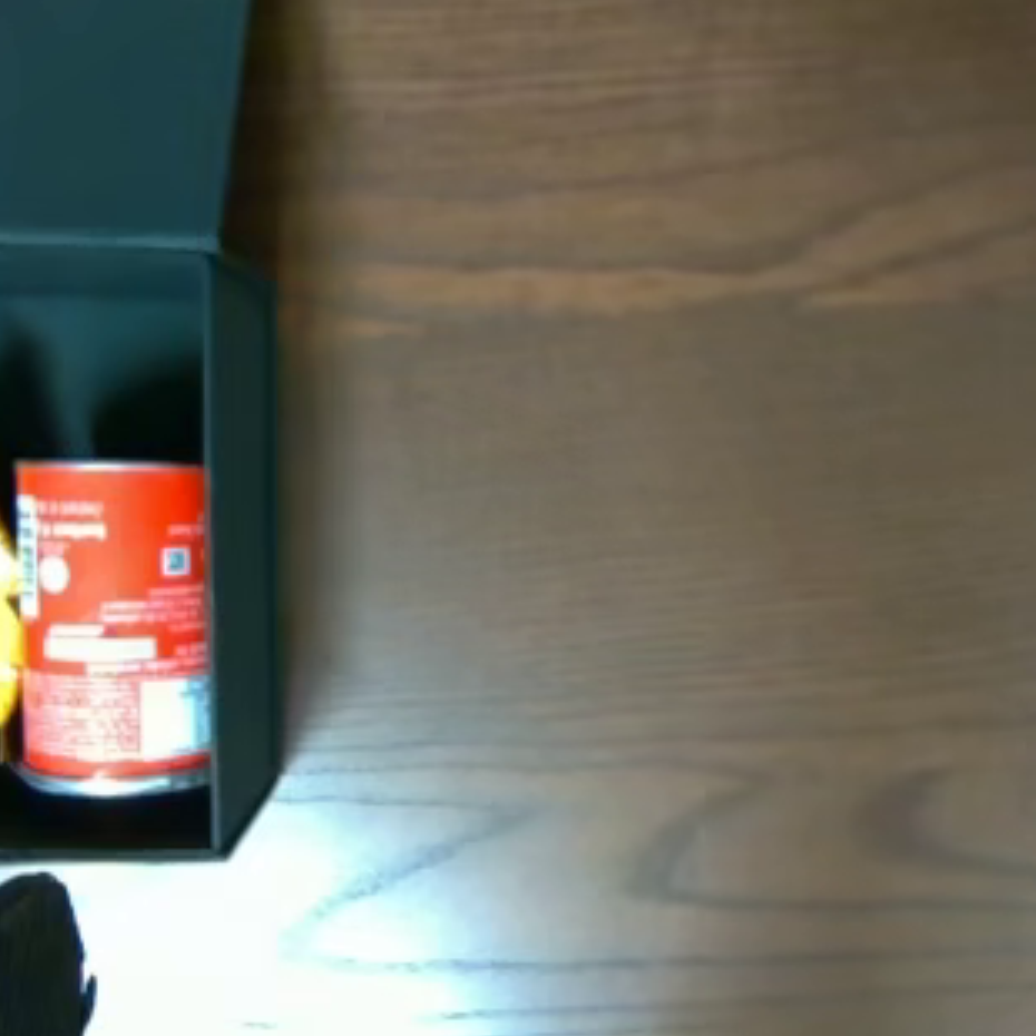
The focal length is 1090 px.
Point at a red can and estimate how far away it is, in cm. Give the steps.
Position in the image: (111, 516)
Endpoints: (111, 465), (116, 792)
Span in pixels = sqrt((116 - 111)^2 + (792 - 465)^2) = 327 px
Actual span ≈ 9.9 cm
Distance from the camera = focal length * actual span / span in pixels = 1090 * 9.9 / 327 = 33.0 cm
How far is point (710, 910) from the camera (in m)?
0.422
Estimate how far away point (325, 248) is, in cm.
38.7
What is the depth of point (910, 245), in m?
0.404
